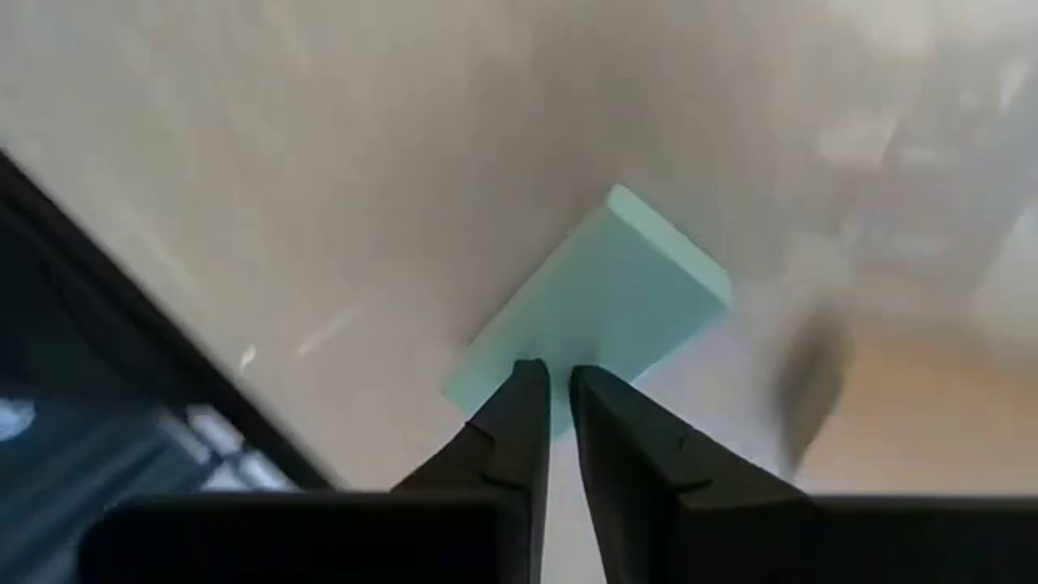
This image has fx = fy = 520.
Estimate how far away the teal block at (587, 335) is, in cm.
10.5
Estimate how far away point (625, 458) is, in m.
0.074
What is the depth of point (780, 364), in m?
0.109
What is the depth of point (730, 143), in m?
0.090
